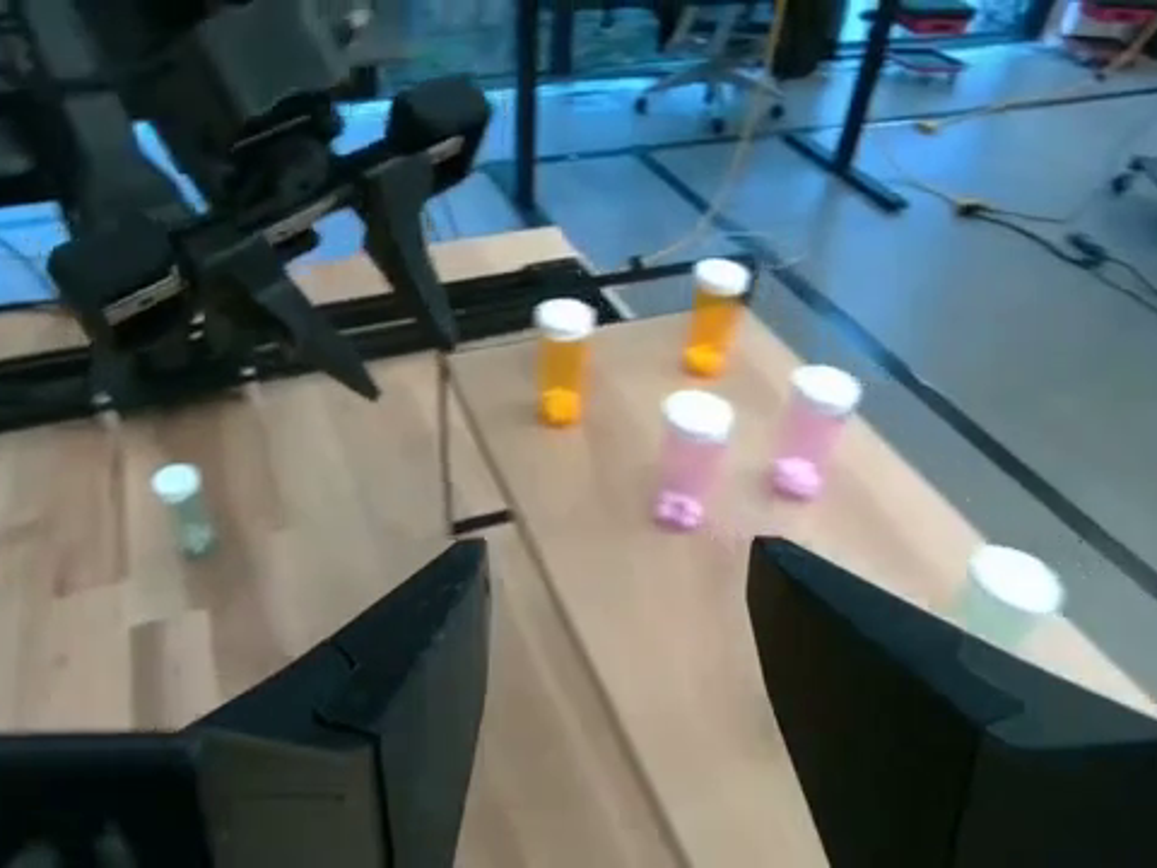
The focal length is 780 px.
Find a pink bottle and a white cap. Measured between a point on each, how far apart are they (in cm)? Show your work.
Pink bottle: at (823, 401), depth: about 33.5 cm
White cap: at (700, 413), depth: about 31.9 cm
Offset in the image plane: about 5.6 cm
Depth offset = 33.5 - 31.9 = 1.6 cm
Total distance = sqrt(offset in the image plane^2 + depth offset^2) = sqrt(5.6^2 + 1.6^2) = 5.8 cm
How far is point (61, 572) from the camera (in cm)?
50.1
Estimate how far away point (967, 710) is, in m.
0.061
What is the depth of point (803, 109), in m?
3.661
